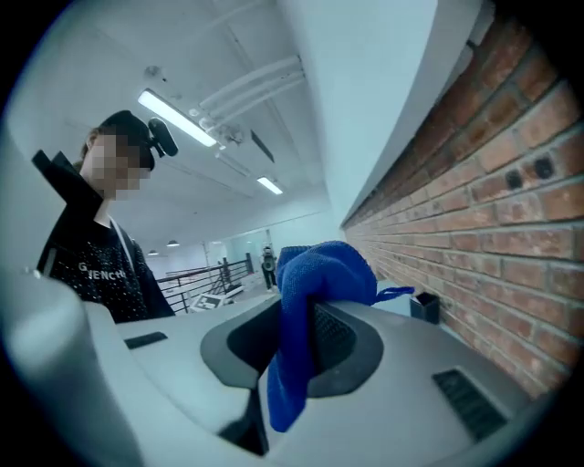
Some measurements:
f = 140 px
Prompt: Which object has the greater depth, the point at (306,332) or the point at (182,127)? Return JSON.
Response: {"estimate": "point at (182,127)"}

Prompt: What is the depth value of the point at (294,117)? Measure in meters. Roughly is fine. Return JSON.
Response: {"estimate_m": 1.9}

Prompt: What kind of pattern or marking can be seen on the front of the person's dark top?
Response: It has pale lettering across the chest and is covered in small light speckles.

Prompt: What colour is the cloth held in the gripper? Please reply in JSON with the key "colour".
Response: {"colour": "blue"}

Prompt: is the cloth at (310,275) behind the point at (271,141) depth-wise
Return JSON.
Response: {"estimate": false}

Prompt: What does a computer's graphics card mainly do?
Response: It mainly processes and renders the images shown on the screen.

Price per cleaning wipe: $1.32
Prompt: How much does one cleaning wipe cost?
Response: One cleaning wipe costs $1.32.

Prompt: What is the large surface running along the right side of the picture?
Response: It is a brick wall.

